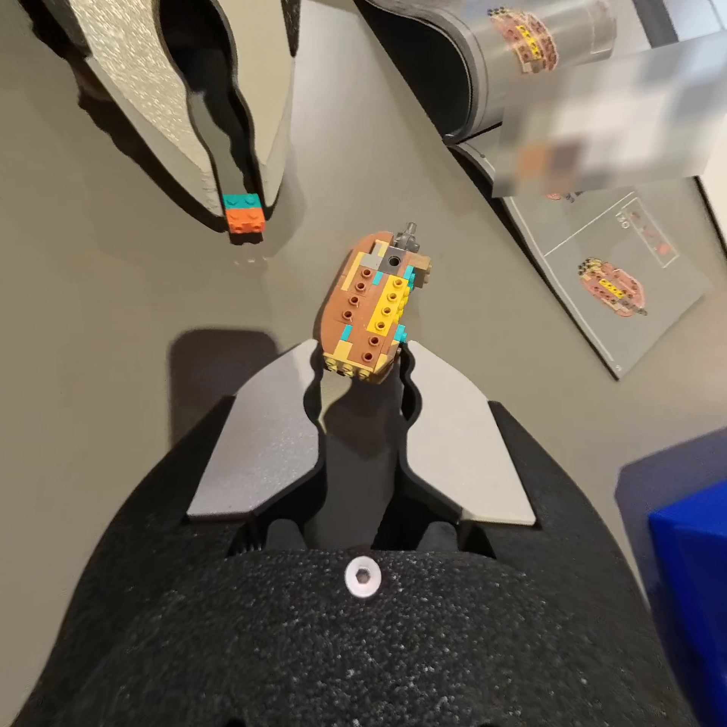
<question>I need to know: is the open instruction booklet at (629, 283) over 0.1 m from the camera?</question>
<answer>Yep.</answer>
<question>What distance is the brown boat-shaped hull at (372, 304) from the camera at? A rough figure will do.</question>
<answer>About 0.14 m.</answer>
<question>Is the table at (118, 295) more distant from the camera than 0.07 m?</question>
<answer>Yep.</answer>
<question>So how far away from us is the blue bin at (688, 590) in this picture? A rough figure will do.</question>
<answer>About 0.17 m.</answer>
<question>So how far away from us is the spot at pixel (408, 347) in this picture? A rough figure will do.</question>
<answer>About 0.12 m.</answer>
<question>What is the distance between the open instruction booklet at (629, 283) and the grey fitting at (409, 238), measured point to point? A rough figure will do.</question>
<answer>About 0.18 m.</answer>
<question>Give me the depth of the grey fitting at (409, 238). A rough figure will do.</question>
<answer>About 0.16 m.</answer>
